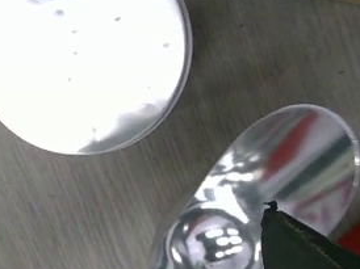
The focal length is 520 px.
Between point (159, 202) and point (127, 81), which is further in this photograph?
point (159, 202)

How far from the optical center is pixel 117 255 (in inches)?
10.71

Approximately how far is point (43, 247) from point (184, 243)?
0.284 ft

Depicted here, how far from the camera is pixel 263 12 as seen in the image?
24.7 cm

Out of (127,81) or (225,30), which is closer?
(127,81)

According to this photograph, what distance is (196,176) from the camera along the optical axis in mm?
262

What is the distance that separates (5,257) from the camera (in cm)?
27.4

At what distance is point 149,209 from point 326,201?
9.7cm

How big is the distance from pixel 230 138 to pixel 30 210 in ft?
0.368

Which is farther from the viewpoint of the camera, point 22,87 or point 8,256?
point 8,256

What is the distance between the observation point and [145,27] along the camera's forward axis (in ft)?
0.603

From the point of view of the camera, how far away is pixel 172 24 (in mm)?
183

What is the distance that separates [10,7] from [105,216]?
0.408ft

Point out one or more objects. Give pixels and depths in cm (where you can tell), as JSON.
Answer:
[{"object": "tin", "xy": [80, 43], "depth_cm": 18.6}, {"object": "metal scoop", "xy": [263, 206]}]

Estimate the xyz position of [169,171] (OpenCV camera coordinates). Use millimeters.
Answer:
(-5, 19, 262)

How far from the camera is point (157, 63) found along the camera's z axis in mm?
186

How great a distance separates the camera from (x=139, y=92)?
7.39 inches

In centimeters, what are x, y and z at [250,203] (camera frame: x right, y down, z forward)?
(2.8, 2.8, 21.1)
